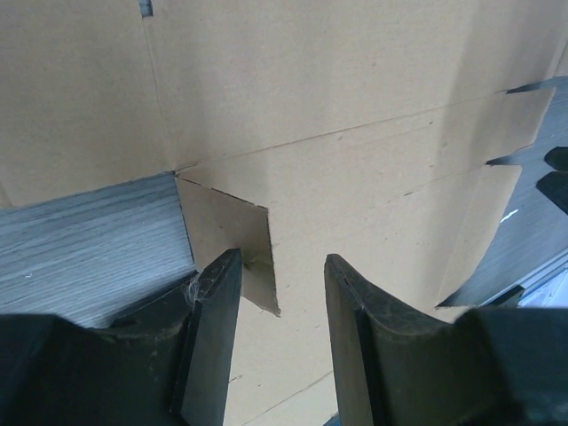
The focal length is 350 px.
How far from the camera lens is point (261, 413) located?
30.6 centimetres

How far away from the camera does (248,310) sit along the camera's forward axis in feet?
0.750

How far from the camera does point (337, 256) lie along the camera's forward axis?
13.6 centimetres

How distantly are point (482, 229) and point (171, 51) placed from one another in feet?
1.161

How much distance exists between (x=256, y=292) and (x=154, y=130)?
8.1 cm

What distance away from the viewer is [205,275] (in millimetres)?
111

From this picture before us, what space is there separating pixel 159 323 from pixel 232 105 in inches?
4.35

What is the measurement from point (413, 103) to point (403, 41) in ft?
0.133

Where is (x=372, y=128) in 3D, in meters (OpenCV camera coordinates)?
(0.053, -0.052, 0.209)

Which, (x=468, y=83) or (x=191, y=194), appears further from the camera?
(x=468, y=83)

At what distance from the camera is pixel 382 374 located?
0.200 ft

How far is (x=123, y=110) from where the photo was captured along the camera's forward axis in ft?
0.440

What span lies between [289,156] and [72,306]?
0.129 metres

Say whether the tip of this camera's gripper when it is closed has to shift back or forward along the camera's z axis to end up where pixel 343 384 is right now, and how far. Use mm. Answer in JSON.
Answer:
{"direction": "back", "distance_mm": 49}

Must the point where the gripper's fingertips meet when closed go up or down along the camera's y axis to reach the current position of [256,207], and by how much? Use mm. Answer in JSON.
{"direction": "up", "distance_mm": 20}

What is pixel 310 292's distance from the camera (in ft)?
0.839

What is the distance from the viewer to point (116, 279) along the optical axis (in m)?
0.168

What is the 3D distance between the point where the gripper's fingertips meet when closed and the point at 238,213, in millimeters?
27

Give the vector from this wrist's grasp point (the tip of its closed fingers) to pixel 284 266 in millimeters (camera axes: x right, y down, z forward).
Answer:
(2, 17, 77)

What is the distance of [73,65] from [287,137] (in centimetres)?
9.7

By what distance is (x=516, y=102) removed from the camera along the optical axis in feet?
0.924

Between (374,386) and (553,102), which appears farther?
(553,102)

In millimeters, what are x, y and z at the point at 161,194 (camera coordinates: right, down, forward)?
(-56, -9, 159)

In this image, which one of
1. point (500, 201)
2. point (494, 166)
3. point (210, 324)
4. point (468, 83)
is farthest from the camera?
point (500, 201)

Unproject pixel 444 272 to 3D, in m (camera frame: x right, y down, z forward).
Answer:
(0.170, 0.061, 0.369)

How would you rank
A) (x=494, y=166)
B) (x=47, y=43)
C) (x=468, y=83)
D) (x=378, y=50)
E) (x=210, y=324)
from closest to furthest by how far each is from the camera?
(x=210, y=324) → (x=47, y=43) → (x=378, y=50) → (x=468, y=83) → (x=494, y=166)

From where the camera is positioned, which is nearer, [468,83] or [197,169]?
[197,169]
